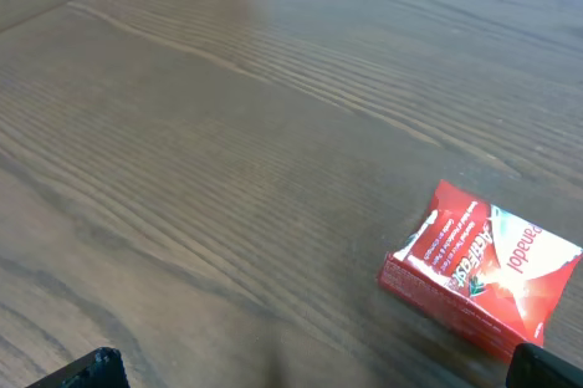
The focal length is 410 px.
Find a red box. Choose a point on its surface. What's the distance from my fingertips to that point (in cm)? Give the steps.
Where the fingertips would meet: pixel (303, 367), depth ≈ 9.5 cm
Red box: pixel (480, 269), depth ≈ 20.3 cm
Forward = object depth - fingertip depth = 20.3 - 9.5 = 10.8 cm
Right of the fingertips ≈ 8.8 cm
Down from the fingertips ≈ -1.1 cm
Total distance = sqrt(forward^2 + right^2 + down^2) = sqrt(10.8^2 + 8.8^2 + (-1.1)^2) = 14.0 cm
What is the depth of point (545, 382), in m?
0.080
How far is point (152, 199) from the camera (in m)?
0.275
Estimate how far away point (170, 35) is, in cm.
40.8
